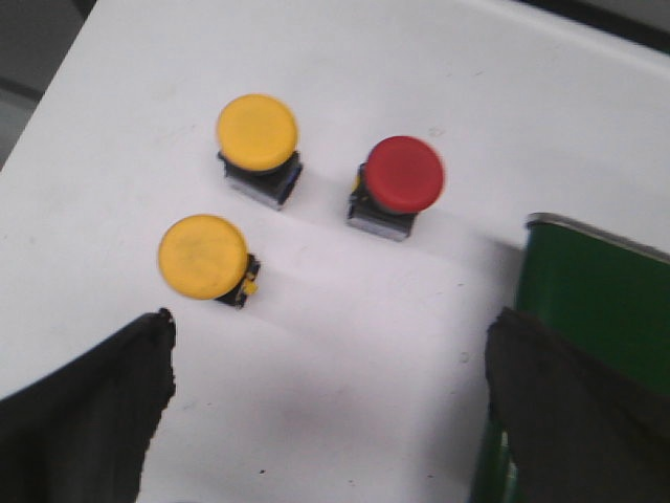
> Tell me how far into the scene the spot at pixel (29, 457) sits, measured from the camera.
Approximately 6.3 cm
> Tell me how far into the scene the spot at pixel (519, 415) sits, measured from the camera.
Approximately 10.1 cm
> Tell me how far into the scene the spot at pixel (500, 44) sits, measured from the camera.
Approximately 34.4 cm
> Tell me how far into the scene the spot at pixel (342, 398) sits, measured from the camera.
Approximately 28.1 cm
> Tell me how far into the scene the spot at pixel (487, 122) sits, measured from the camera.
Approximately 32.9 cm
